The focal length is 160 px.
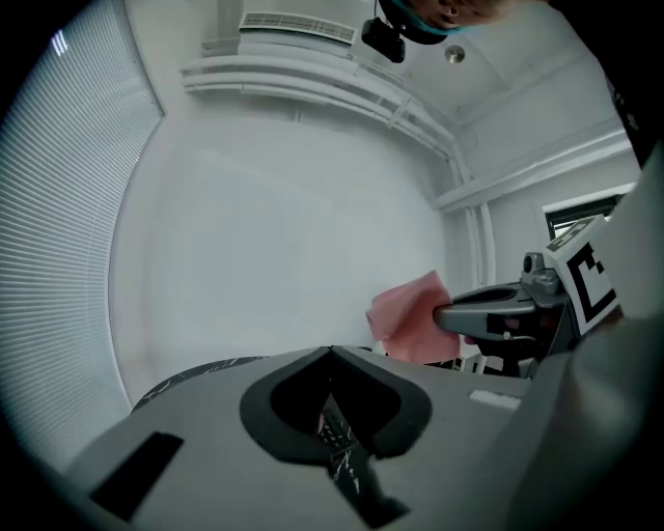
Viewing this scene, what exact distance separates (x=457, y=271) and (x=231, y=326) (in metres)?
2.346

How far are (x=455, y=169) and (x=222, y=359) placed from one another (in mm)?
2799

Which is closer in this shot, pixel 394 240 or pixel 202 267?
pixel 202 267

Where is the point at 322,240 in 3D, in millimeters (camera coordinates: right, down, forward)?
(-67, -195, 1138)

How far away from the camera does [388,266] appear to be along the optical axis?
4.311ft

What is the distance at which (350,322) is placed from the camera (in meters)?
1.153

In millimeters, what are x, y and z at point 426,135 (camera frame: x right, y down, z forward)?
(1023, -1408, 1226)

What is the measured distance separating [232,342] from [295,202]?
107.2 centimetres

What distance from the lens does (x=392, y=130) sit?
153.5 centimetres

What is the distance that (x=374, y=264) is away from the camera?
1268mm

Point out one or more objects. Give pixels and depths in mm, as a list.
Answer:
- cloth (410, 317): 157 mm

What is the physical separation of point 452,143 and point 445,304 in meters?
2.140

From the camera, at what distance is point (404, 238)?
1398 mm

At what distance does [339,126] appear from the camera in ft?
4.220

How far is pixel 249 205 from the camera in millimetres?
984

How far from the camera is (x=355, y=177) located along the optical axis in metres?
1.274

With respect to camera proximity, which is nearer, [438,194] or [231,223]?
[231,223]

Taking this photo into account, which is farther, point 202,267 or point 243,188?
point 243,188
